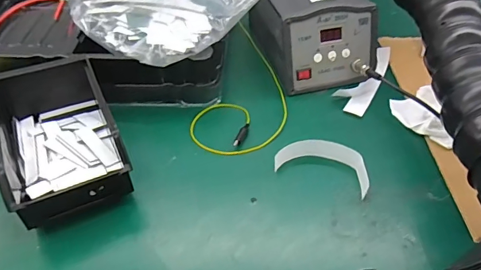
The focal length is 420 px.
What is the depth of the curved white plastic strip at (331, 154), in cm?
44.4
